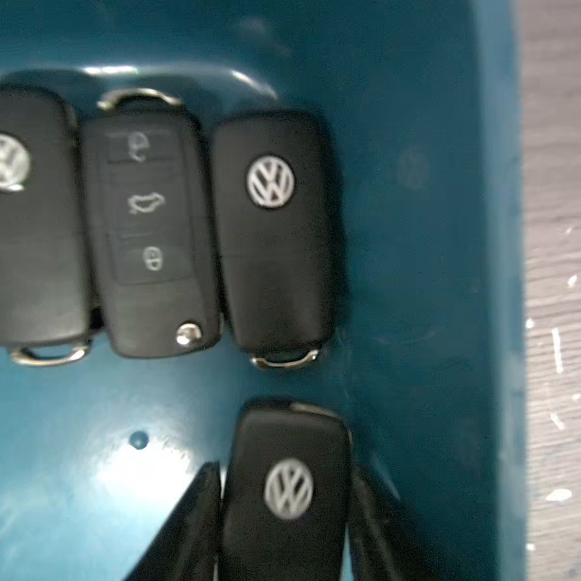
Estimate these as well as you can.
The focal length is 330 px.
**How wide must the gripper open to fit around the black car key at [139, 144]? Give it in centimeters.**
~2.8 centimeters

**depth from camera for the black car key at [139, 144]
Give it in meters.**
~0.075 meters

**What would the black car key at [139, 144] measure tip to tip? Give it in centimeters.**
~6.8 centimeters

